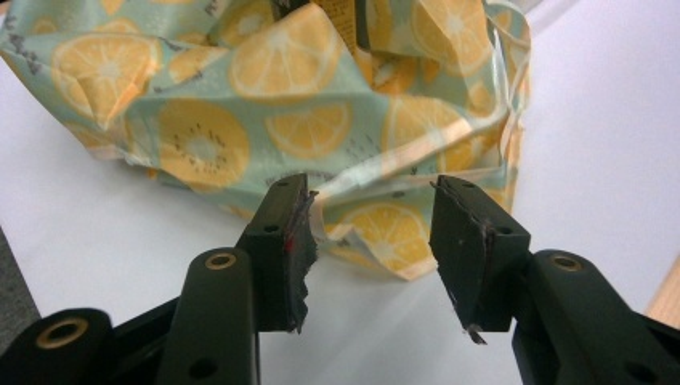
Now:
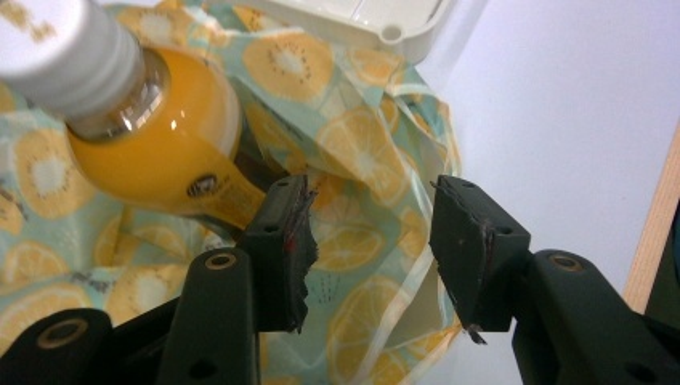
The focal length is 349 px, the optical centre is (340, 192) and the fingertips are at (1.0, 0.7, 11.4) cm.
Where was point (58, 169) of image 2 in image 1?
out of view
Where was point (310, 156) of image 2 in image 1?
[400, 21]
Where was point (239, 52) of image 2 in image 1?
out of view
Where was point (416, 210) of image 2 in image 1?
[488, 88]
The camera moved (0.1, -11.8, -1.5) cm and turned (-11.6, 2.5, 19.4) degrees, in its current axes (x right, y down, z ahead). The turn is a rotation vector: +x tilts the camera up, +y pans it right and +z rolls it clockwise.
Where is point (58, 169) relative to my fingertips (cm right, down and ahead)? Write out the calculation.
In image 1: out of view, so can't triangulate
Depth ~ 18.7 cm
Right of the camera ~ -15.3 cm
Down from the camera ~ -1.3 cm
Offset = (right, down, depth) - fingertips = (-15.3, -1.3, 18.7) - (1.0, 0.7, 11.4) = (-16.3, -2.0, 7.3) cm
Is that point where the fingertips would close? no
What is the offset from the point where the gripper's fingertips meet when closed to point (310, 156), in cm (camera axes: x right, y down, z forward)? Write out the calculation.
In image 1: (400, 21)
Lens distortion: small
Without the rotation = (400, 21) rotated by (11.6, -2.5, -19.4) degrees = (311, -85)
Parallax in y = -85 - 156 = -241 px
Pixels from centre = -85 - 192 = -277 px
Depth = (focal length * move down - pixels from centre * move ahead) / parallax = (349 * (-11.8) - (-277) * (-1.5)) / (-241) = (-4118.2 - 415.5) / (-241) = -4533.7 / (-241) = 18.8 cm
Right of the camera = (x - centre x) * depth / focal length = (310 - 340) * 18.8 / 349 = -1.6 cm
Down from the camera = (y - centre y) * depth / focal length = (156 - 192) * 18.8 / 349 = -1.9 cm
Offset = (right, down, depth) - fingertips = (-1.6, -1.9, 18.8) - (1.0, 0.7, 11.4) = (-2.6, -2.6, 7.4) cm
Is that point where the fingertips would close? no
